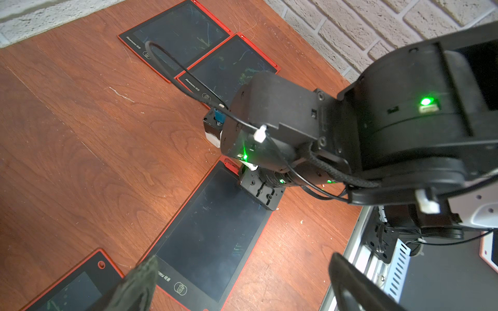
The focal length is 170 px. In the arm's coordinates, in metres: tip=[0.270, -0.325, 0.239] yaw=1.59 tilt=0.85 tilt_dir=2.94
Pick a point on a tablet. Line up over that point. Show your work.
Tablet: at (205, 244)
Going straight down, the gripper lands at: (213, 238)
Error right in the image ≈ -0.014 m
Error up in the image ≈ -0.008 m
Image right, in the arm's axes = (cos(yaw), sin(yaw)) = (cos(1.59), sin(1.59)) = (-0.019, 1.000)
Image up, in the arm's axes = (-sin(yaw), cos(yaw)) = (-1.000, -0.019)
Move = error right × image right + error up × image up = -0.014 × (-0.019, 1.000) + (-0.008) × (-1.000, -0.019) = (0.008, -0.014) m
Target = tip + move = (0.270, -0.325) + (0.008, -0.014) = (0.278, -0.339) m
Length of the move = √(0.008² + (-0.014)²) = 0.016 m
Lined up before the move (within 0.02 m)? 0.016 < 0.02, so yes
